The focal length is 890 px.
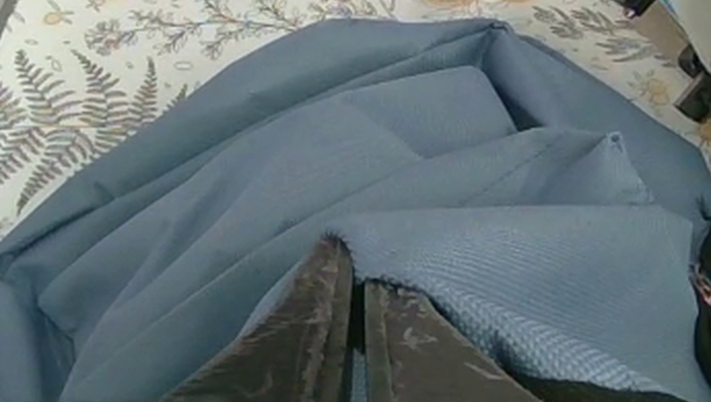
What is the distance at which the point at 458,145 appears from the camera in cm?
38.0

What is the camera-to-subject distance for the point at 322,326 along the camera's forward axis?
10.1cm

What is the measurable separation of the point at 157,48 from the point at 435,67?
0.169 m

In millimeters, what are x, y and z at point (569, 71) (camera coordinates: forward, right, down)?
(418, 102, -62)

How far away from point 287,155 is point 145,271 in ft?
0.233

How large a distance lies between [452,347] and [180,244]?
0.266 m

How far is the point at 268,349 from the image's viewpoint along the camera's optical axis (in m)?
0.095

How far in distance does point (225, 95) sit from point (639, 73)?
24.4 cm

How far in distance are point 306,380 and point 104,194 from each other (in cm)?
32.7

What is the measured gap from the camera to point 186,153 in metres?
0.401

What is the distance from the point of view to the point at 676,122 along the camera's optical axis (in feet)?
1.603

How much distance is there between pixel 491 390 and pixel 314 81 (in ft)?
1.100

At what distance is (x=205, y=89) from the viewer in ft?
1.338

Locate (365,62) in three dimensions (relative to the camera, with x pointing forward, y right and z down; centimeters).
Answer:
(41.5, 0.5, -6.5)

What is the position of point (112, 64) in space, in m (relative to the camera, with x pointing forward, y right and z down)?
(0.489, -0.134, -0.076)

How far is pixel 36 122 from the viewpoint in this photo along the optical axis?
471 mm

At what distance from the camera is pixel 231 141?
39.1cm

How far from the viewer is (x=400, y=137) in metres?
0.369
